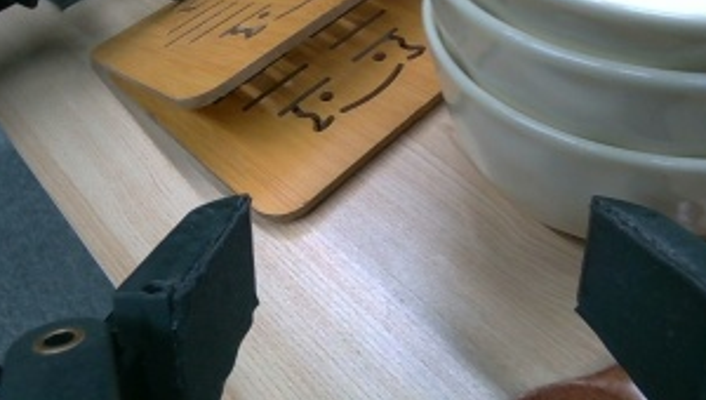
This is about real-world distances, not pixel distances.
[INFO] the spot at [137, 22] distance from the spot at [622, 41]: 26.2 centimeters
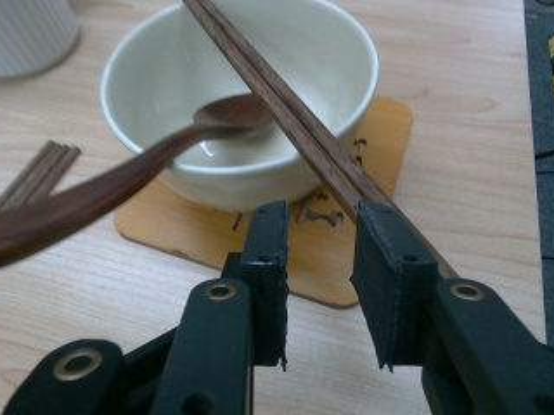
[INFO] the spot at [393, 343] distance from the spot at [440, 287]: 1.5 centimeters
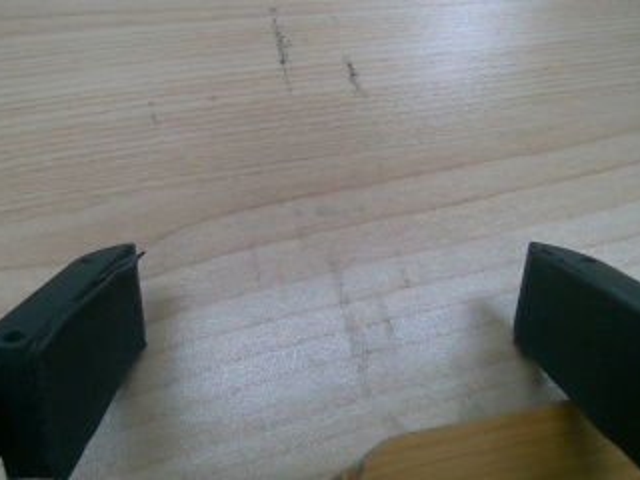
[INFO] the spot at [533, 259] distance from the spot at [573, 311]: 1.3 centimeters
